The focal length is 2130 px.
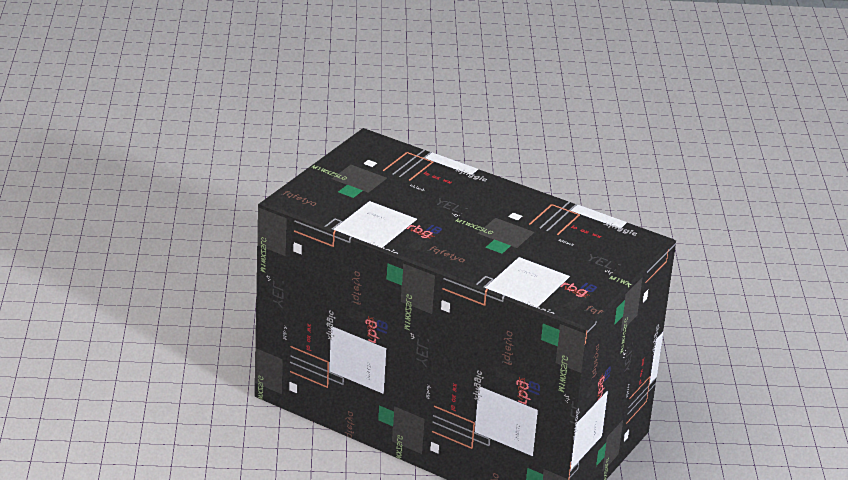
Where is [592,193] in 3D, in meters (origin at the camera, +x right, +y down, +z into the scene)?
(0.071, -0.020, 0.896)

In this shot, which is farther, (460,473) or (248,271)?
(248,271)

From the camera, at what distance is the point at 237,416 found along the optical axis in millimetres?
753

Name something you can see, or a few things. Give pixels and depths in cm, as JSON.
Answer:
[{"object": "box", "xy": [458, 315], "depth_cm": 69.3}]

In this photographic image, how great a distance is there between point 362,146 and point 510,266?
3.48 inches

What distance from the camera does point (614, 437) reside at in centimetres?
72.7

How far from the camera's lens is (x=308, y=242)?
28.13 inches

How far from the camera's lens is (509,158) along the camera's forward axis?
91.7 cm

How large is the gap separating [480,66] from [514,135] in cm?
6.4

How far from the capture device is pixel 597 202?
891mm

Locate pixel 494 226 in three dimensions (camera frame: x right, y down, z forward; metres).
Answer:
(0.024, -0.005, 0.714)

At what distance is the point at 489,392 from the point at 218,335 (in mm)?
136

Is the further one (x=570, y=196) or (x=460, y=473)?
(x=570, y=196)

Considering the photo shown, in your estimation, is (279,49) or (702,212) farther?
(279,49)

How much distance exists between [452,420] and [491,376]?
2.7 cm

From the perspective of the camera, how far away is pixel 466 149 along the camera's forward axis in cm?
92.1

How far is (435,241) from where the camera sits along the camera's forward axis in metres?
0.704

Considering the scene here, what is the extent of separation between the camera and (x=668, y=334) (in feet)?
2.664
